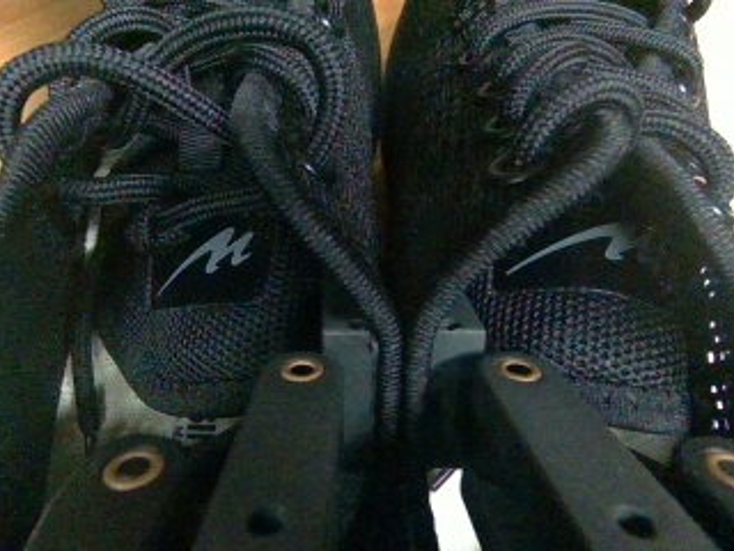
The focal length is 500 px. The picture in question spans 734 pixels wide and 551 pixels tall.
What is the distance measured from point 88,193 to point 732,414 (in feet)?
0.372

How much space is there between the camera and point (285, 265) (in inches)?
3.54

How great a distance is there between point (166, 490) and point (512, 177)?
0.222 feet

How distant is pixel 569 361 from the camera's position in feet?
0.288

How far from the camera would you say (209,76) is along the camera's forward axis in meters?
0.087

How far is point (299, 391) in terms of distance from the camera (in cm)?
6.9

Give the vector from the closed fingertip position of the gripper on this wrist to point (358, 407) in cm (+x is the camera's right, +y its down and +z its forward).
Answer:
(-0.4, 1.5, -3.3)

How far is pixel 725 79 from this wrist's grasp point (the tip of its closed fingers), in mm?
210

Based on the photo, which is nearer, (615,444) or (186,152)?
(615,444)

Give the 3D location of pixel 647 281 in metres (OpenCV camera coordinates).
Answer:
(0.049, 0.001, 0.091)

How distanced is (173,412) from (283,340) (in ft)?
0.077

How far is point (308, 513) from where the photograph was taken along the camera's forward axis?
50mm

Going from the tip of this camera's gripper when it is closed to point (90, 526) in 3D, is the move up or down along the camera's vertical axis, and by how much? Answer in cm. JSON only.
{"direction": "down", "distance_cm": 1.9}

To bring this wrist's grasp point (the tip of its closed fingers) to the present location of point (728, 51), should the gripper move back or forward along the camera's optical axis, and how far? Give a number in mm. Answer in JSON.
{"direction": "forward", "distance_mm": 116}

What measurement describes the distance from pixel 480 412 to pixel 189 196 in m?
0.062

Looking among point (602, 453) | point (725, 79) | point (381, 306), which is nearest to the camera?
point (602, 453)

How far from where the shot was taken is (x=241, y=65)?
0.286 ft

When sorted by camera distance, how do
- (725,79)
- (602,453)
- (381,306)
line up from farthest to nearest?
(725,79) → (381,306) → (602,453)

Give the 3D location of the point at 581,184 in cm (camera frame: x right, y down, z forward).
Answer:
(3.2, -1.3, 7.6)

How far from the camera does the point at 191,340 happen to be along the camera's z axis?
0.287 feet

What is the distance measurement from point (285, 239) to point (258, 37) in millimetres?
36

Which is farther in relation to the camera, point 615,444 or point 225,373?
point 225,373

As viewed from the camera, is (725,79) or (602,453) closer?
(602,453)

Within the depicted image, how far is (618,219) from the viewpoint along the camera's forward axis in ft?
0.302

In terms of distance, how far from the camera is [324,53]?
3.49 inches

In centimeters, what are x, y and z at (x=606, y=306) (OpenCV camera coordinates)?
(4.2, 0.5, 9.1)
